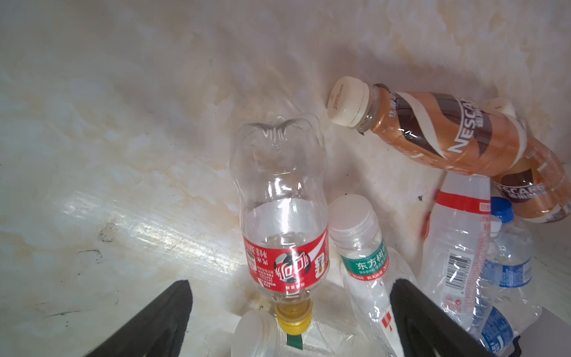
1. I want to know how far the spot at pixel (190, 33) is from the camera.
5.1 inches
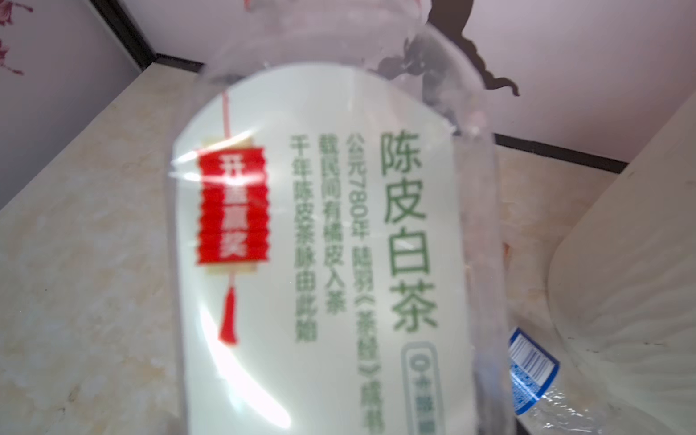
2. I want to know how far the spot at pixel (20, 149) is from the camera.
20.5 inches
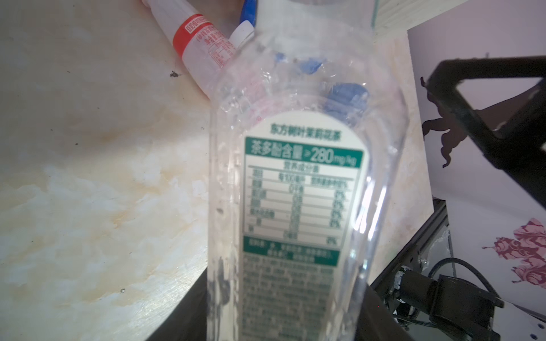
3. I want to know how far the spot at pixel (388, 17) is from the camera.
10.0 inches
